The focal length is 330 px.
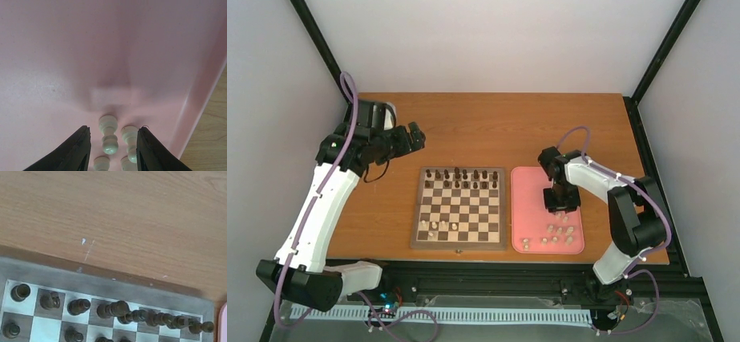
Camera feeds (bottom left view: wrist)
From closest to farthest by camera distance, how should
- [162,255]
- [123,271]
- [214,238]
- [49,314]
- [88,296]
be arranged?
[49,314]
[88,296]
[123,271]
[162,255]
[214,238]

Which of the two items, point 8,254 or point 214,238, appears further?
point 214,238

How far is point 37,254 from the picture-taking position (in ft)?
1.234

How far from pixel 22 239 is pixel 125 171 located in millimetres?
174

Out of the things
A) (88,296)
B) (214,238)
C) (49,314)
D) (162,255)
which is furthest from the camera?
(214,238)

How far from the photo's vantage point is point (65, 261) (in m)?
0.389

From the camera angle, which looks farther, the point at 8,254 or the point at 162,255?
the point at 162,255

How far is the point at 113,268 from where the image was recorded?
1.360ft

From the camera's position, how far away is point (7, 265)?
336mm

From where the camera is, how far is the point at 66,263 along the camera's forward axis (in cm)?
38.9

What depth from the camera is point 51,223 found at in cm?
39.2

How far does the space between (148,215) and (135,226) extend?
0.089ft

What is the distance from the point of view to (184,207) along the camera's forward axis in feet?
1.586

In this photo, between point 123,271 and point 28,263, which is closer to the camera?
point 28,263

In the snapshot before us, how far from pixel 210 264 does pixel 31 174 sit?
27.9 centimetres

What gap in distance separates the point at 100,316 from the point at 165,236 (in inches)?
6.23

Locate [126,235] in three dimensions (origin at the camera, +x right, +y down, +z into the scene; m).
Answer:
(0.017, -0.027, 0.433)

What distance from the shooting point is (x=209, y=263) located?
0.482 meters

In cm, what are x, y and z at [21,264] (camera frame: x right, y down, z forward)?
(-9.7, 0.9, 34.2)

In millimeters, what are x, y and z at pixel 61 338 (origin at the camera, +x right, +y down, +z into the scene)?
(-56, 86, 345)

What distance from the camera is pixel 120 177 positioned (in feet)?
1.466

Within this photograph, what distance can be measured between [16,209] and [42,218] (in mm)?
32

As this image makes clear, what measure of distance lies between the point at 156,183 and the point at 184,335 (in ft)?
0.693
